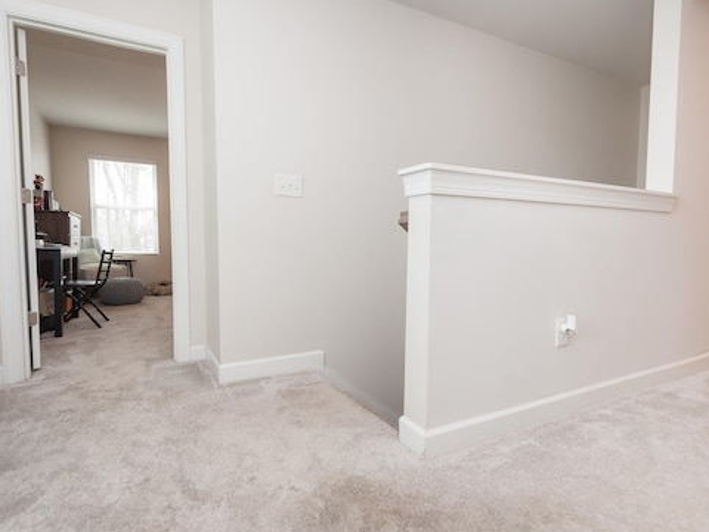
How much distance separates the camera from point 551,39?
3.20m

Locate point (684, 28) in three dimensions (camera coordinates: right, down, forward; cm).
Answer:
(176, -127, 218)

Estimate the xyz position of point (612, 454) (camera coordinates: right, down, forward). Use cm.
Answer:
(92, 68, 146)

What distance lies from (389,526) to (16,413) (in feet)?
5.55

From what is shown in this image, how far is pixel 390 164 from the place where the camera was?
2.54 m

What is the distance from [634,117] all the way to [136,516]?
5.38 metres

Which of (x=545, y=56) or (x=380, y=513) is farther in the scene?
(x=545, y=56)

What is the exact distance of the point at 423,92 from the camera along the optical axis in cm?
270

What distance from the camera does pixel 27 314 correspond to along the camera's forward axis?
2.02 meters

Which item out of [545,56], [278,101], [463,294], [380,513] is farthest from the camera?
[545,56]

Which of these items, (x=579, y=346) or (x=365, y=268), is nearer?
(x=579, y=346)

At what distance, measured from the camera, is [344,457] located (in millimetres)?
1347

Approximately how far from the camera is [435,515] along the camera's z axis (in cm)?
108

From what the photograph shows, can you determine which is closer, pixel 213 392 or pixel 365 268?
pixel 213 392

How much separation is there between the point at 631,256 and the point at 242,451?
197 cm

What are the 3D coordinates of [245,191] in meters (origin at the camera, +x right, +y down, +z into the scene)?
(-0.60, -0.41, 2.04)

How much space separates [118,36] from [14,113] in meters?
0.70

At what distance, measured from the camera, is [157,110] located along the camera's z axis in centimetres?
500

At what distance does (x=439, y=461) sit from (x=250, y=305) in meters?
1.23

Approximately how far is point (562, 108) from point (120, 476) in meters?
4.17

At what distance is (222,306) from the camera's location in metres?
2.01

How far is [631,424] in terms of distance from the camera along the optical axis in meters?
1.69

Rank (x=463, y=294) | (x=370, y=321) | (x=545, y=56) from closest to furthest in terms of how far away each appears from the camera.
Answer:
(x=463, y=294) → (x=370, y=321) → (x=545, y=56)
